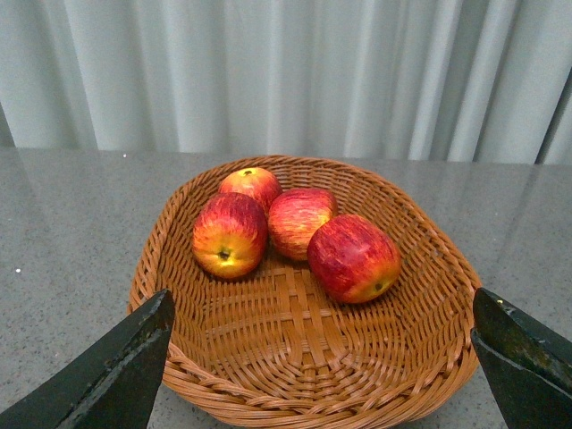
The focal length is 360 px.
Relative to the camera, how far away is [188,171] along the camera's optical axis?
0.576 meters

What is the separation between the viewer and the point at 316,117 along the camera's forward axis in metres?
0.658

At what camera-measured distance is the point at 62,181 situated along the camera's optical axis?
20.64 inches

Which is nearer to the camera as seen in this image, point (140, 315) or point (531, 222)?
point (140, 315)

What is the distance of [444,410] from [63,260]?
0.366 m

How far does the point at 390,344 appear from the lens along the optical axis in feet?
0.850

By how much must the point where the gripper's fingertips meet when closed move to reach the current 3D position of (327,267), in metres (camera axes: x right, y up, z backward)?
(0.023, -0.016, -0.174)

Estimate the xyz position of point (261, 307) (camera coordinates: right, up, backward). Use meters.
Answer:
(-0.020, -0.072, -0.294)

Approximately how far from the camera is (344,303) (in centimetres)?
29.8

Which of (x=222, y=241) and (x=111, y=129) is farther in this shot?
(x=111, y=129)

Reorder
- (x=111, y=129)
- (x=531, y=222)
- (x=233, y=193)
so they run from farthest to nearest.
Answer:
1. (x=111, y=129)
2. (x=531, y=222)
3. (x=233, y=193)

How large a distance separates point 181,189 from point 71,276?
5.24 inches

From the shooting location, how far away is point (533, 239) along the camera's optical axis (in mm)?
423

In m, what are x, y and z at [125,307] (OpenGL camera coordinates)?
(-0.139, -0.076, -0.307)

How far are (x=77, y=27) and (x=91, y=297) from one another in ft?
1.519

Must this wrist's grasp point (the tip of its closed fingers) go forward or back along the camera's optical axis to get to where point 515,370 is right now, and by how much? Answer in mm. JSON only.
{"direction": "back", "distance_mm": 20}

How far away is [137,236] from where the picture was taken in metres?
0.404

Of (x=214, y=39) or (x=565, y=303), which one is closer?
(x=565, y=303)

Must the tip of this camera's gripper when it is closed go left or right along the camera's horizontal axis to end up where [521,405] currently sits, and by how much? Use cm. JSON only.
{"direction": "right", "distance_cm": 4.5}

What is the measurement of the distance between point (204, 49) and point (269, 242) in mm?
397

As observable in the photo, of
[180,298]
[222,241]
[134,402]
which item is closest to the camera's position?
[134,402]

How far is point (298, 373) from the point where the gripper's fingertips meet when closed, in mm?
159

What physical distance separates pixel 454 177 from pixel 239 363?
0.493m

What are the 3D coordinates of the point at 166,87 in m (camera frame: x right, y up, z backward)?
(-0.207, 0.231, -0.618)

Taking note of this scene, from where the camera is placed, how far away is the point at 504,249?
15.86 inches

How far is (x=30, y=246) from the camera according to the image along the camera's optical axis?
0.383 m

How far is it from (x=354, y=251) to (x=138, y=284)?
153 mm
